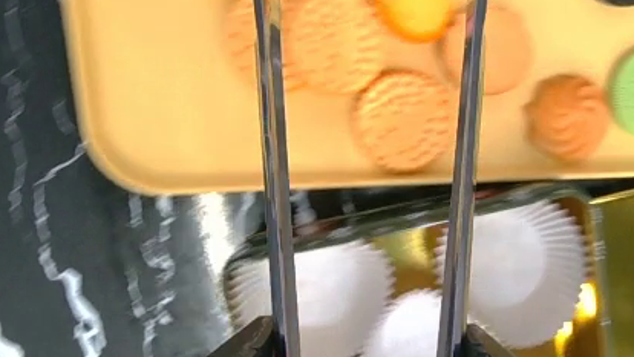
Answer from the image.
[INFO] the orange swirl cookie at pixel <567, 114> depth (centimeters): 28.6
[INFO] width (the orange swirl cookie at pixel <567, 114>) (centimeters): 4.0
